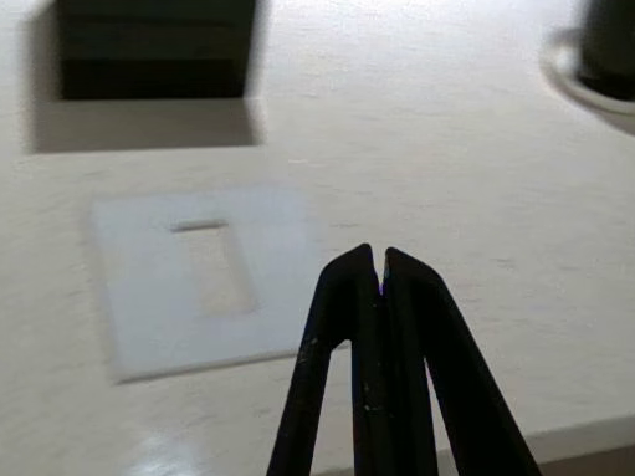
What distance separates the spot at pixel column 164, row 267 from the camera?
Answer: The distance from the camera to the spot at pixel column 164, row 267 is 451 mm.
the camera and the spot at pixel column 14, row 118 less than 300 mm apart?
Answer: no
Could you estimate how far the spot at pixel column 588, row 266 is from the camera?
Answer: Seen from the camera, the spot at pixel column 588, row 266 lies at a depth of 510 mm.
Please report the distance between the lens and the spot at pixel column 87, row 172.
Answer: The spot at pixel column 87, row 172 has a depth from the camera of 498 mm.
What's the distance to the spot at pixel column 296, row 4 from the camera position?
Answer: The estimated depth of the spot at pixel column 296, row 4 from the camera is 669 mm.
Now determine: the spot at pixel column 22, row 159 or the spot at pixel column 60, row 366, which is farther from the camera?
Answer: Ranking the spot at pixel column 22, row 159 and the spot at pixel column 60, row 366 by depth, the farther comes out as the spot at pixel column 22, row 159.
